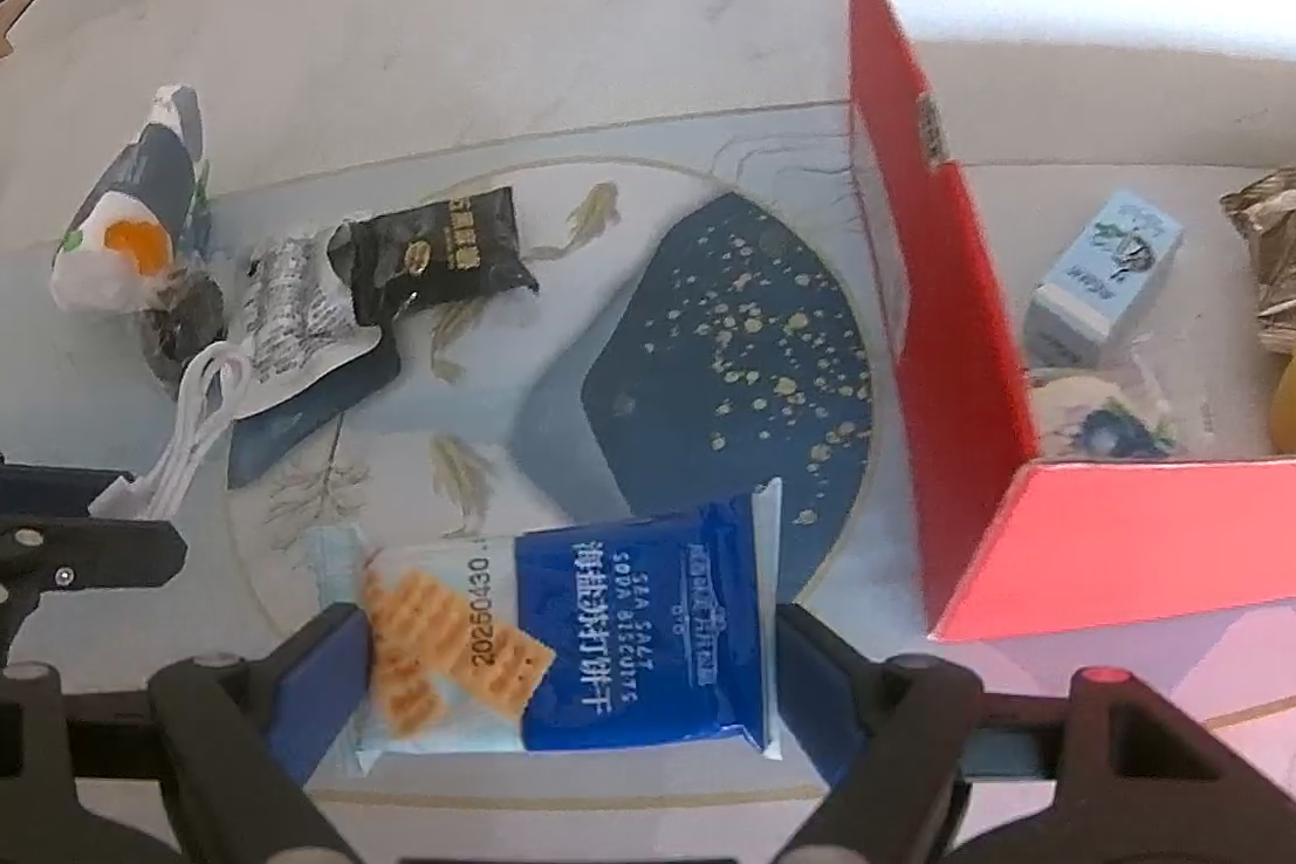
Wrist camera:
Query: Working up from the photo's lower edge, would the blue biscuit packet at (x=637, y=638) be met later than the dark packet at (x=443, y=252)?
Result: no
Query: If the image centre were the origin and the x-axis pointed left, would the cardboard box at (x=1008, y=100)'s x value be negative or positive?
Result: negative
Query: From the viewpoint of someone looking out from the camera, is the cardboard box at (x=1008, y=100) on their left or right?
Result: right
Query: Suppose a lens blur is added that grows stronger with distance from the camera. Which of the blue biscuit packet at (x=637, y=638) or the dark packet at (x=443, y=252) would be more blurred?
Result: the dark packet
